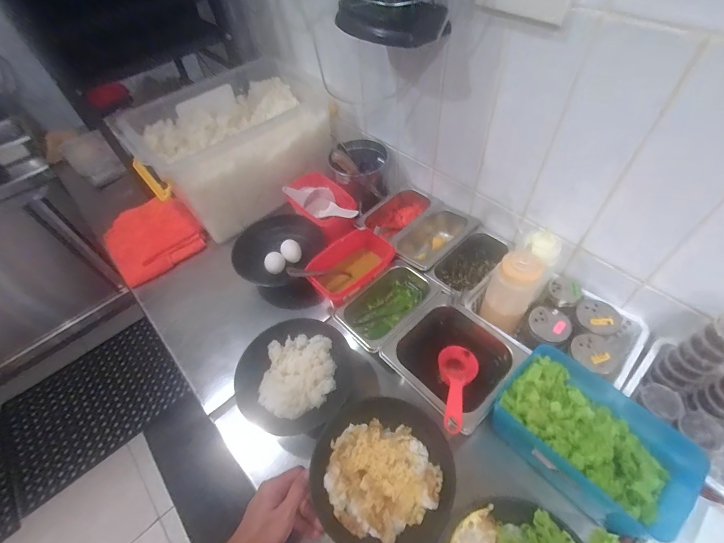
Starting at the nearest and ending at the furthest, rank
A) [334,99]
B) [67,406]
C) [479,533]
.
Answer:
[479,533] < [334,99] < [67,406]

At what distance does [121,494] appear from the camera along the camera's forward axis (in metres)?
1.25

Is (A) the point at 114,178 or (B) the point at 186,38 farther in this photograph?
(A) the point at 114,178

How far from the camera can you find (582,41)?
42.1 centimetres

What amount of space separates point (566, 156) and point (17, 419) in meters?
2.04

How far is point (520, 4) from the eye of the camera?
1.429 feet

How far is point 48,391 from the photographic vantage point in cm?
149.0

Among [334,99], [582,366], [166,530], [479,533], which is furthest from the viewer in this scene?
[166,530]

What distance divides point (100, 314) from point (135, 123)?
110.7cm

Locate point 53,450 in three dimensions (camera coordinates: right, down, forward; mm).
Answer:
(-1161, 675, 1344)

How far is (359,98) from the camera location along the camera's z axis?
781 mm

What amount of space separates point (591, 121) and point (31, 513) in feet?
6.26

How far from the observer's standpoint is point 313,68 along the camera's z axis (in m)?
0.77

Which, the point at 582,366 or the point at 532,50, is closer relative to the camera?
the point at 532,50

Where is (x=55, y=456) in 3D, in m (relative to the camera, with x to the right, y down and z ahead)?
(-1.141, 0.689, 1.327)

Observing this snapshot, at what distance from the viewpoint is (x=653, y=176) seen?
44.6 cm

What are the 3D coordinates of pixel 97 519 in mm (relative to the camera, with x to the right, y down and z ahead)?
(-897, 840, 1211)

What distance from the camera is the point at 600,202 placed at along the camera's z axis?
0.52m

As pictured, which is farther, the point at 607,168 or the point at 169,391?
the point at 169,391

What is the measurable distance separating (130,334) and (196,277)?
1.14 metres

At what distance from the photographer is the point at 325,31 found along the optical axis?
2.361 ft

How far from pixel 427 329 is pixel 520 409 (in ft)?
0.59

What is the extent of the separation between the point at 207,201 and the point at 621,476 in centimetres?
82.9
